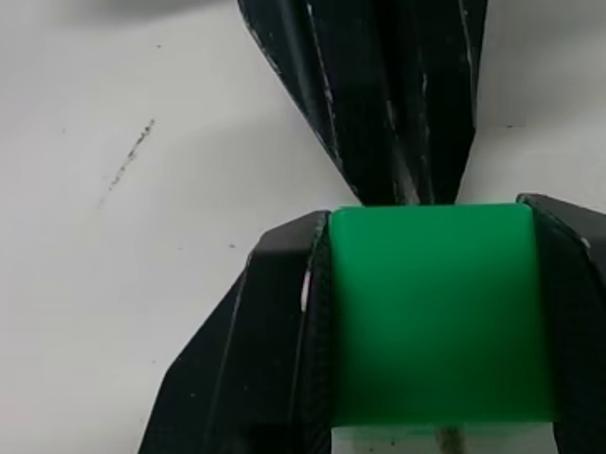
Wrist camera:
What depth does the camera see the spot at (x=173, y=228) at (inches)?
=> about 4.9 in
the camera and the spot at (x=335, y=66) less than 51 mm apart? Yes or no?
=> no
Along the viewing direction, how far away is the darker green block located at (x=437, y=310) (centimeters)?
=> about 8.3 cm
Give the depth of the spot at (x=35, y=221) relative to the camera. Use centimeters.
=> about 13.0 cm
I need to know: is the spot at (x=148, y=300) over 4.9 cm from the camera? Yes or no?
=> yes
